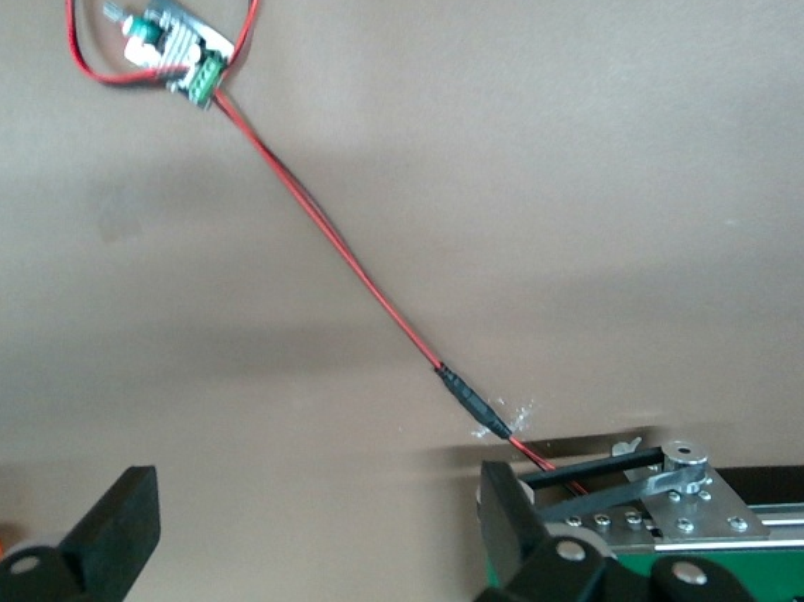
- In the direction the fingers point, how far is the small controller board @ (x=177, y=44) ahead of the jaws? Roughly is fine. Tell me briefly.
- 122 mm ahead.
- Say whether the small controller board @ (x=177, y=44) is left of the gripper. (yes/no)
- yes
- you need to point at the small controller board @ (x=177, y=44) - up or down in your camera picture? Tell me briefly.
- Up in the wrist-cam view.
